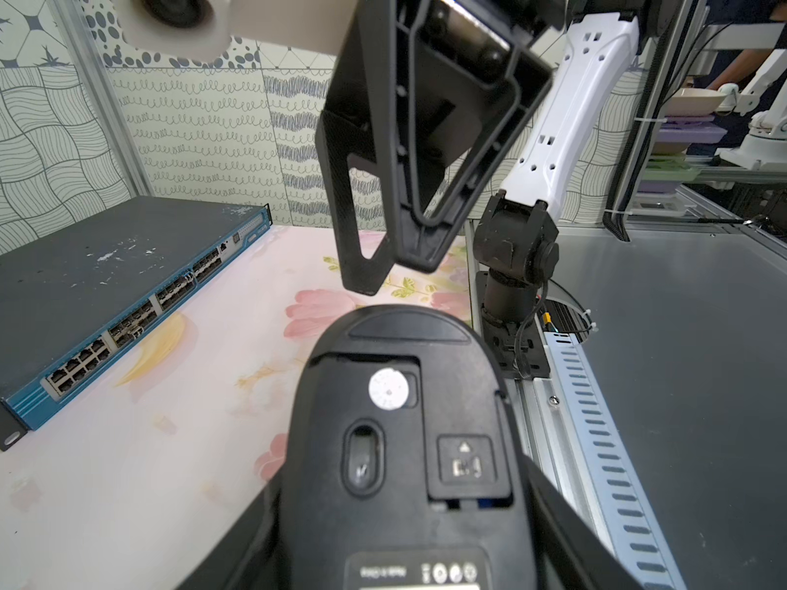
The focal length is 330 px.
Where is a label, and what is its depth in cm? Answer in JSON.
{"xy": [418, 568], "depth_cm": 6.0}
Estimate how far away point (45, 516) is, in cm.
25.7
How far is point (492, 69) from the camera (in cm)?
10.5
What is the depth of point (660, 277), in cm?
52.6
